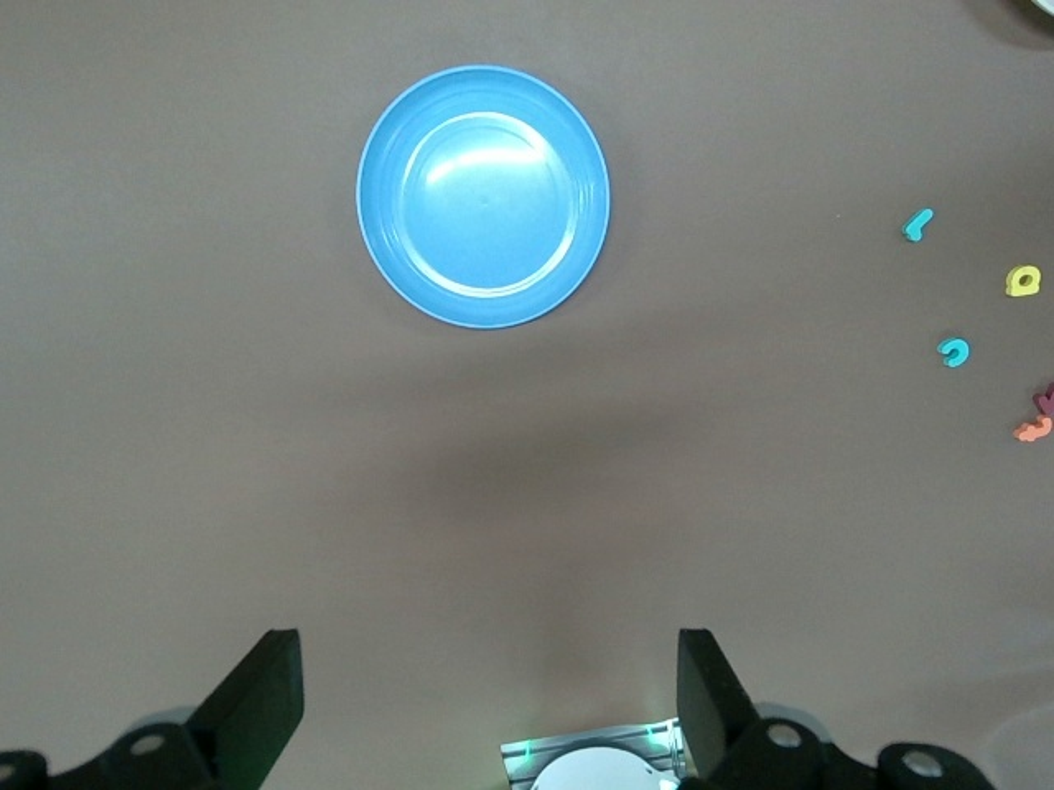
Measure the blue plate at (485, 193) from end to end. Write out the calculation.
Physical span ≈ 19.7 cm
Opposite edges: (483, 66), (483, 326)
Span in the image = 326 − 66 = 260 px
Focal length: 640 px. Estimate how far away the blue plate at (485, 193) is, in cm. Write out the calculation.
Distance = focal length × physical span ÷ span in the image = 640 × 19.7 ÷ 260 = 48.5 cm
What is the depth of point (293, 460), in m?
0.582
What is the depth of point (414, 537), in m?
0.607
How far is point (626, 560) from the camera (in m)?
0.619
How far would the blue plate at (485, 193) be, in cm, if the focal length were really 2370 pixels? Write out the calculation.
Distance = focal length × physical span ÷ span in the image = 2370 × 19.7 ÷ 260 = 179.6 cm
